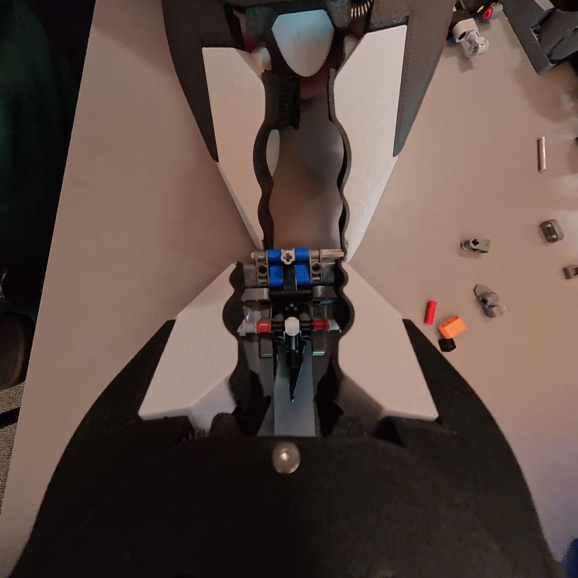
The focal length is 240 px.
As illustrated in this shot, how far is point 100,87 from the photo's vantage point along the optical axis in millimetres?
175

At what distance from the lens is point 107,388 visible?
0.066 m

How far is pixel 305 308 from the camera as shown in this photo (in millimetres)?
150

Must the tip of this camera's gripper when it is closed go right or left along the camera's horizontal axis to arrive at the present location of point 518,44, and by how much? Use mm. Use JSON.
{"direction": "right", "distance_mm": 168}

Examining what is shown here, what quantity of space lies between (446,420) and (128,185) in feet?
0.704

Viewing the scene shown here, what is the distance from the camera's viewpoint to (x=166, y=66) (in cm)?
17.7

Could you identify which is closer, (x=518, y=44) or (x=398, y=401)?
(x=398, y=401)

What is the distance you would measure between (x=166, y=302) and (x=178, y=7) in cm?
14.0

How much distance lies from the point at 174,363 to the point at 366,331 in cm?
6.4

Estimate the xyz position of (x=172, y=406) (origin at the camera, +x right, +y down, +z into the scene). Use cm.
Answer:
(-3.0, 3.0, 6.2)

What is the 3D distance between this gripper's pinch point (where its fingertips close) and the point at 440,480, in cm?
12.1

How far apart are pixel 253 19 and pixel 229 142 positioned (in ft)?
0.134

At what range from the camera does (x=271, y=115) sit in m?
0.106

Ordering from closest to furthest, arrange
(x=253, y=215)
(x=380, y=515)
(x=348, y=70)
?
1. (x=380, y=515)
2. (x=348, y=70)
3. (x=253, y=215)

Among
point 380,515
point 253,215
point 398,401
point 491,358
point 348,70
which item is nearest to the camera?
point 380,515

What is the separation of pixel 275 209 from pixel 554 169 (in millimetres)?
198

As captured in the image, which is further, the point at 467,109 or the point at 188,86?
the point at 467,109

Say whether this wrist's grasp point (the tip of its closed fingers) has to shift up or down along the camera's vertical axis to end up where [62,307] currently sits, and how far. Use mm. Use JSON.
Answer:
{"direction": "down", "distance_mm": 27}

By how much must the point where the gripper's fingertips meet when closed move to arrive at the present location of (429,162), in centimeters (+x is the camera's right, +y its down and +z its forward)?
(9.9, -7.5, 1.9)

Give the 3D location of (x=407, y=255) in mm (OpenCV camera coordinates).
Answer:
(81, -23, 166)

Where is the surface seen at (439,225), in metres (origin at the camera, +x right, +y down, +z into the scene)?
(0.104, -0.044, 0.168)

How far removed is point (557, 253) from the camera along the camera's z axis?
0.165m

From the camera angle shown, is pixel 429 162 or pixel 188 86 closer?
pixel 188 86

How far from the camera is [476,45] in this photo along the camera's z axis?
167mm

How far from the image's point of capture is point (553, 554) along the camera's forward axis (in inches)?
5.83

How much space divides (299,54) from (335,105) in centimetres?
3.5

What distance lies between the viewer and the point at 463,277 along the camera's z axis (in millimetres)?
164
